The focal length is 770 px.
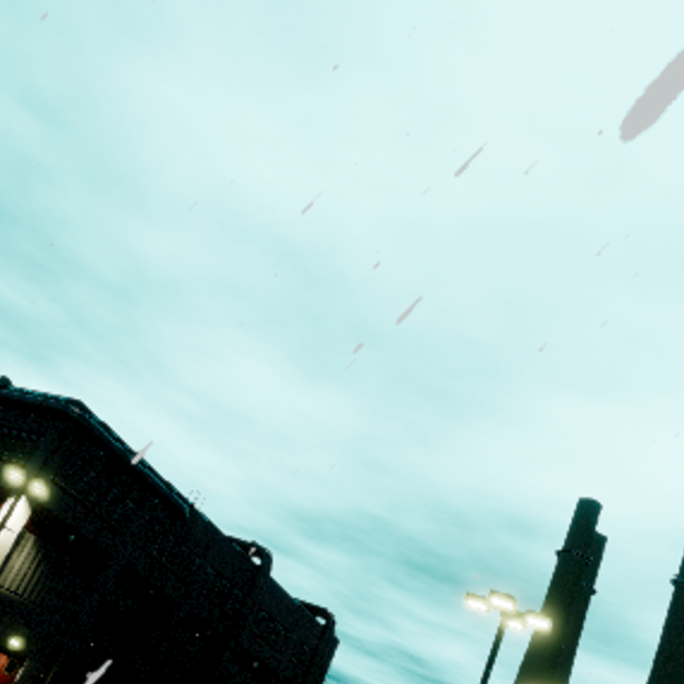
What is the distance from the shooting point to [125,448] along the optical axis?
138 feet

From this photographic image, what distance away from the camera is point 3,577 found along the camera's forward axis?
35.1 m

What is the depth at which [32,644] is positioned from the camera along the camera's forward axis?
121 ft

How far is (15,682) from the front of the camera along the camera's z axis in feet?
118

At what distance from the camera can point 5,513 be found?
116ft

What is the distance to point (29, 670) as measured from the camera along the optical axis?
36.8 metres
